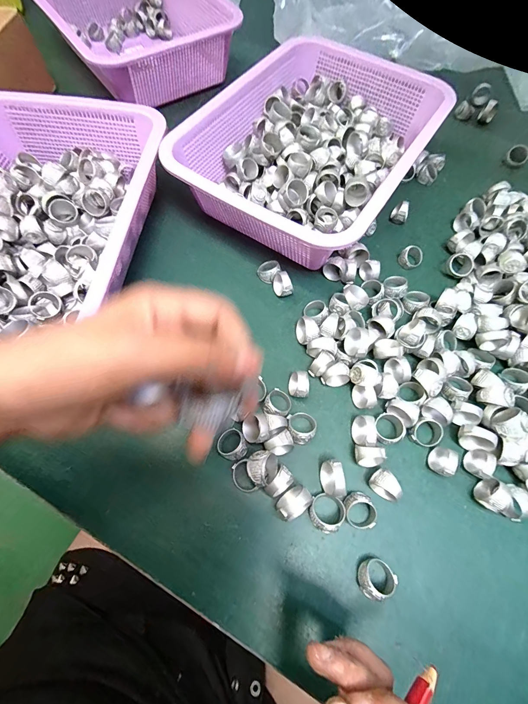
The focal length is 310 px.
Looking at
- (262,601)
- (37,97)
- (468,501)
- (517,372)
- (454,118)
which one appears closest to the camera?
(262,601)

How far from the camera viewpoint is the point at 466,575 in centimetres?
24.0

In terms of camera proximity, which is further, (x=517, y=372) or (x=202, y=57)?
(x=202, y=57)

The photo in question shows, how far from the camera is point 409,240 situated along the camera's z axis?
1.229ft

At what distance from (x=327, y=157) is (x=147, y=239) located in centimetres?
22.4

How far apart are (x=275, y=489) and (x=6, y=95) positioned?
0.491m

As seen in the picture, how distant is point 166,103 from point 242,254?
0.969 feet

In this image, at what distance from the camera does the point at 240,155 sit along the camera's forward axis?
0.362m

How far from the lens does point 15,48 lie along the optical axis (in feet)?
1.279

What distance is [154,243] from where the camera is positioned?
14.20 inches

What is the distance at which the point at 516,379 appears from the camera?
298 millimetres

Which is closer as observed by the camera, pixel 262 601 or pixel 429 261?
pixel 262 601

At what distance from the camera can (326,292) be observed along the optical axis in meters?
0.341

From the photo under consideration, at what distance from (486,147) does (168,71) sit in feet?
1.506

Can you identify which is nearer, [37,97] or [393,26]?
[37,97]

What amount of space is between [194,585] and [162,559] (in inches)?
1.21

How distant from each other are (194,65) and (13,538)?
116.8 cm

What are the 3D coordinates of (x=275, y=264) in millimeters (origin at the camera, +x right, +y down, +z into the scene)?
(12, -93, 333)

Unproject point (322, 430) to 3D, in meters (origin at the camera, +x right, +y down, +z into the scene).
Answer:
(0.053, 0.071, 0.282)

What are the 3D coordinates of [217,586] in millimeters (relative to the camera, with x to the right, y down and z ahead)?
(-35, 175, 232)

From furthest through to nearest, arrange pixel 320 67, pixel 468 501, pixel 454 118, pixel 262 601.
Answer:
pixel 454 118 → pixel 320 67 → pixel 468 501 → pixel 262 601

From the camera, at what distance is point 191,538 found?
24.8 centimetres

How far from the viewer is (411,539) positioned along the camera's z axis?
0.249 m
